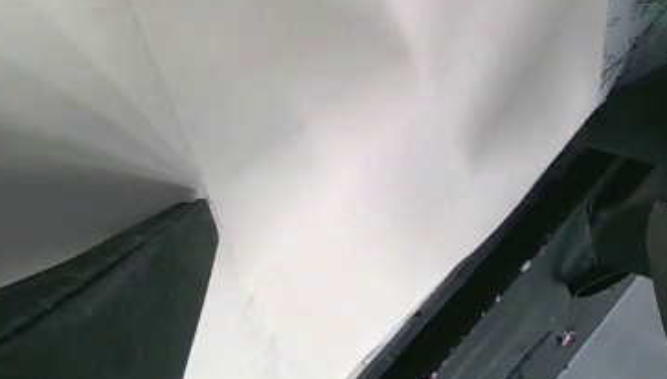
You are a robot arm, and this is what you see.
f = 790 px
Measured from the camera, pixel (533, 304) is 30.8 cm away.
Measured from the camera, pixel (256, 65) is 14.6 cm away.
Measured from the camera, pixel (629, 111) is 26.1 cm away.
